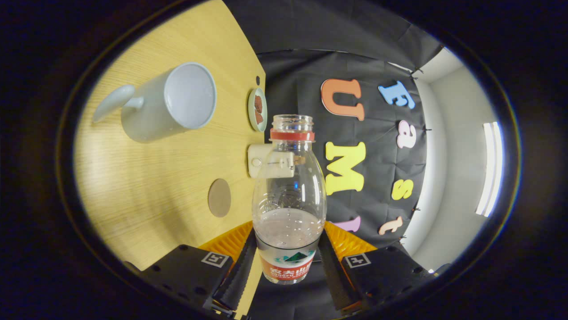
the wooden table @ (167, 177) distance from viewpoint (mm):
172
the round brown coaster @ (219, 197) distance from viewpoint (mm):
307
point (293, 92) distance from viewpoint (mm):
790
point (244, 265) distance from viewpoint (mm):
69
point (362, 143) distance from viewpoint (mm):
849
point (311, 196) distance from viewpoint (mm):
94
